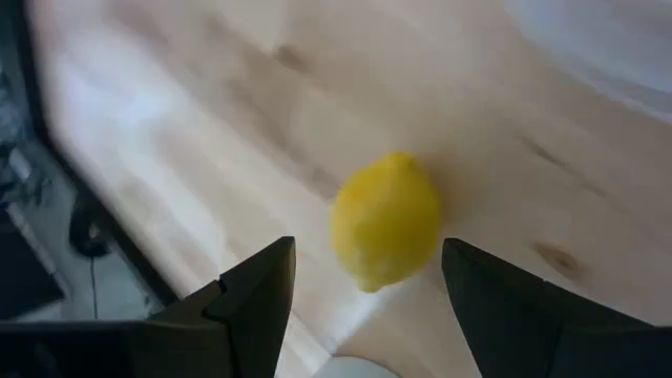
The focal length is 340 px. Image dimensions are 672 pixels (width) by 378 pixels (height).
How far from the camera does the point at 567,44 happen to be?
0.123m

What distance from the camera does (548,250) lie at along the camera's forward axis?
0.148 metres

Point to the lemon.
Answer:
(385,221)

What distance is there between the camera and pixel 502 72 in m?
0.139

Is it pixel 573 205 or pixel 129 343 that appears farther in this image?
pixel 573 205

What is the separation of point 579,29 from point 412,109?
7.1 cm

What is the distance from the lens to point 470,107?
151 millimetres

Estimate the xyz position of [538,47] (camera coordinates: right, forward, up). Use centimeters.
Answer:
(7.6, 12.9, 5.5)

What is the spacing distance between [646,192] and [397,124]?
10.3cm

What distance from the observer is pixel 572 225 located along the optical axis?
0.139 metres

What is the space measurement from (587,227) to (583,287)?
2.7 cm

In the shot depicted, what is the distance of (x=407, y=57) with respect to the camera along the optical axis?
16.2 cm

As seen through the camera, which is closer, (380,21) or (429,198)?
(429,198)

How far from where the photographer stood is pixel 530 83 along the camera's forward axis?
0.134 metres

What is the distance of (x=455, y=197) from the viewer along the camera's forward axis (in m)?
0.166

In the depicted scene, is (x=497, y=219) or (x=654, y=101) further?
(x=497, y=219)

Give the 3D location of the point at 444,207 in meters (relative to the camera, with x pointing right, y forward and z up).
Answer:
(0.053, 0.171, -0.008)
